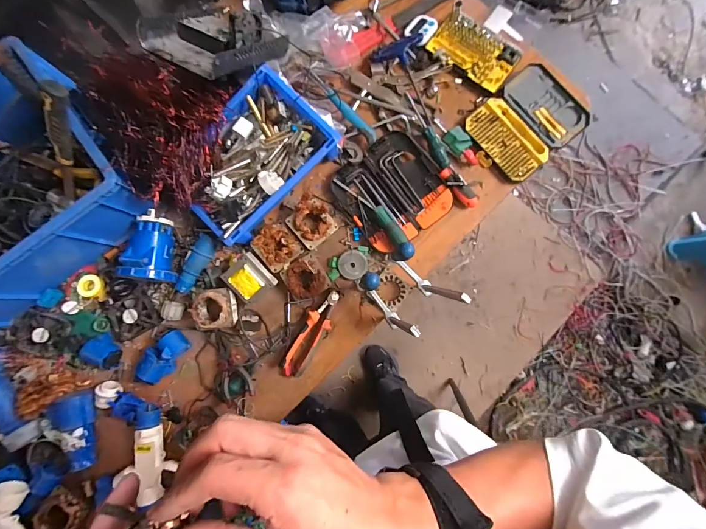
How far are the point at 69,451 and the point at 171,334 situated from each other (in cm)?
27.2

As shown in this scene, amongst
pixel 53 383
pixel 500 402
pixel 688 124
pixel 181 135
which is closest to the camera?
pixel 181 135

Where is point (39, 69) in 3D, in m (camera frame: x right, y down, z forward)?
(-0.586, -0.367, 0.648)

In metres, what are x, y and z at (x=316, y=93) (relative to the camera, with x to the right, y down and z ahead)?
(-0.079, -0.379, 0.754)

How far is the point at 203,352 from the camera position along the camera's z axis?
746mm

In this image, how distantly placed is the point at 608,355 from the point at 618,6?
1671 mm

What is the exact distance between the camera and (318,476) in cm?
18.9

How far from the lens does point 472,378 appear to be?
137.7 centimetres

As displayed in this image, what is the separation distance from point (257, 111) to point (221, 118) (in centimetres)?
7.1

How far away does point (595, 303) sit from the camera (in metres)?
1.43

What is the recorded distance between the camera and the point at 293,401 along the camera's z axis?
2.392 feet

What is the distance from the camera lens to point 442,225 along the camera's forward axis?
2.414 feet

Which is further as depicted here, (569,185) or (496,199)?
(569,185)

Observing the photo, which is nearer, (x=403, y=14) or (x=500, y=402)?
(x=403, y=14)

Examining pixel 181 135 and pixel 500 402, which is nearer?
pixel 181 135

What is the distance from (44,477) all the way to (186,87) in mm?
786

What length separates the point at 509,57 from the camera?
2.413 ft

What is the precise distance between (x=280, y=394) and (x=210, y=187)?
44.5 cm

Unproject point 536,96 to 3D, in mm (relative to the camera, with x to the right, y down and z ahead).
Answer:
(405, -369, 737)

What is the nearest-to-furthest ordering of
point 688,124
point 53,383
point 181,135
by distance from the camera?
point 181,135, point 53,383, point 688,124

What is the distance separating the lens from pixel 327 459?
0.661ft

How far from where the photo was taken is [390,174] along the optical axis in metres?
0.74

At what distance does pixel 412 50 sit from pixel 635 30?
1.66 metres
